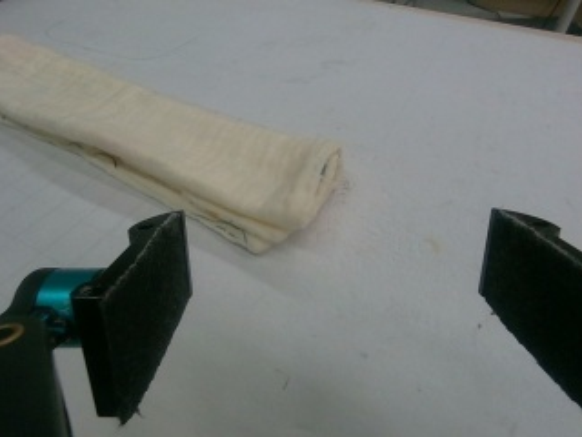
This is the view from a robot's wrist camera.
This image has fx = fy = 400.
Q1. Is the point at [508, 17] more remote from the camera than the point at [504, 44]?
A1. Yes.

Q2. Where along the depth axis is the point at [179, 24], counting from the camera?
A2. 392 millimetres.

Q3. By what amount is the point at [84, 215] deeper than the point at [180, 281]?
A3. 109 millimetres.

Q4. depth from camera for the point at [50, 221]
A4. 204 millimetres.

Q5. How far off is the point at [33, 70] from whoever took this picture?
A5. 291 millimetres.

